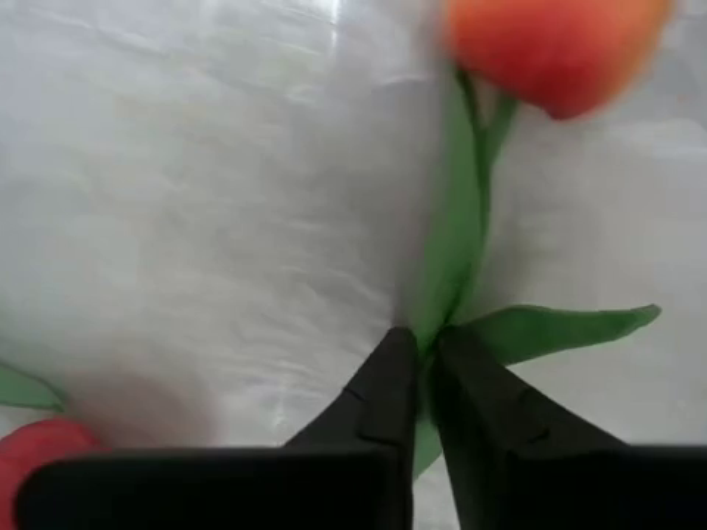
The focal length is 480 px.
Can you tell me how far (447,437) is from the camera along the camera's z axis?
3.34 inches

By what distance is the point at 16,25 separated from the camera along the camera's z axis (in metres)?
0.091

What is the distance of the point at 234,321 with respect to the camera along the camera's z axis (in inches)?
4.24

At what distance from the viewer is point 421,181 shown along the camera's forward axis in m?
0.094

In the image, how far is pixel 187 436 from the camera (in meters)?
0.116

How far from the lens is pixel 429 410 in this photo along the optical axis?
0.309 feet

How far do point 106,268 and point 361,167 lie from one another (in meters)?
0.059

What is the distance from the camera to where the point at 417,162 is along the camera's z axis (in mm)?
93

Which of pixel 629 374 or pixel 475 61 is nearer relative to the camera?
pixel 475 61

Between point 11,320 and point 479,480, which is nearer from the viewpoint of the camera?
point 479,480

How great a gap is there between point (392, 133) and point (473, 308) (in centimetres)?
4.0

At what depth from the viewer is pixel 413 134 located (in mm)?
93

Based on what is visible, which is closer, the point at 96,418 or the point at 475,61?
the point at 475,61

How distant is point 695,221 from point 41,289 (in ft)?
0.476

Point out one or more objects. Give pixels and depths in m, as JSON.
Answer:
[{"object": "orange tulip", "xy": [553, 44], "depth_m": 0.079}]

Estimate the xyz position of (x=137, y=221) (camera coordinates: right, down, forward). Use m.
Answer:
(-0.045, -0.009, 0.101)

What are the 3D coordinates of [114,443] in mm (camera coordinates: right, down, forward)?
(-58, 43, 117)
